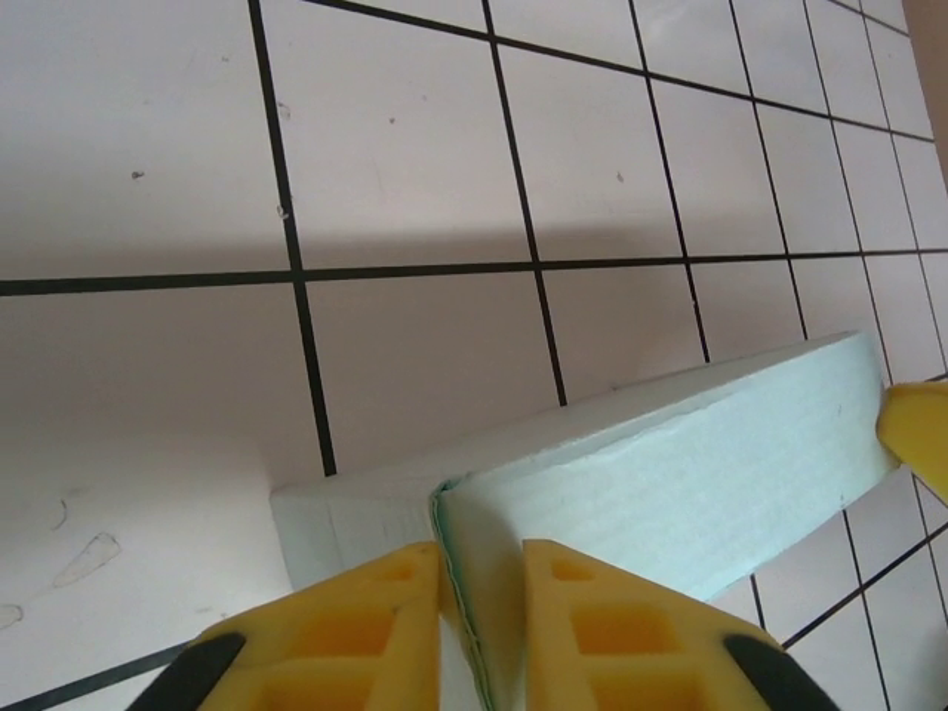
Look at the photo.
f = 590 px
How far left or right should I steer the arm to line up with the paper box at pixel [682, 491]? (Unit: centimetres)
right 4.0cm
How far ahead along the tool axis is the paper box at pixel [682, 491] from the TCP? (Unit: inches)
about 0.9in
